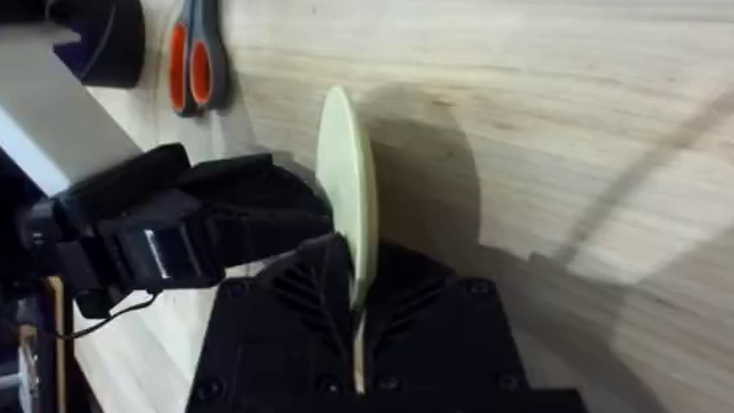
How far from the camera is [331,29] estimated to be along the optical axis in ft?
0.821

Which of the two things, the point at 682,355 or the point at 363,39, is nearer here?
the point at 682,355

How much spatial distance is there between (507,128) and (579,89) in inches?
1.13

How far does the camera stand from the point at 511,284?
0.188m

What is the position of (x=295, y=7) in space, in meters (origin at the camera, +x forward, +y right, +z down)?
(0.271, -0.040, -0.111)

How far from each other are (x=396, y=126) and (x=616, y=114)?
94mm

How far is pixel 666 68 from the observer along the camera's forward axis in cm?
14.5

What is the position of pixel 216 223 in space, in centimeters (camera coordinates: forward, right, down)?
(22.2, -7.0, 0.8)

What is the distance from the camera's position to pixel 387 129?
228 millimetres

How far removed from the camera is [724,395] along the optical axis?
141 mm

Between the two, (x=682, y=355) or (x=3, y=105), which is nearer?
(x=682, y=355)

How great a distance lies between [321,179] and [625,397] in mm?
156

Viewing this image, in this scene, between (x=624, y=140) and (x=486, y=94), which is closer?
(x=624, y=140)

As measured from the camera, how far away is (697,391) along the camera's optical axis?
0.480 feet

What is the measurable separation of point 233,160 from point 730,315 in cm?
23.6

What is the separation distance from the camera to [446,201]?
0.207 metres

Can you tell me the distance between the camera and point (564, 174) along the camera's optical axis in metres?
0.169
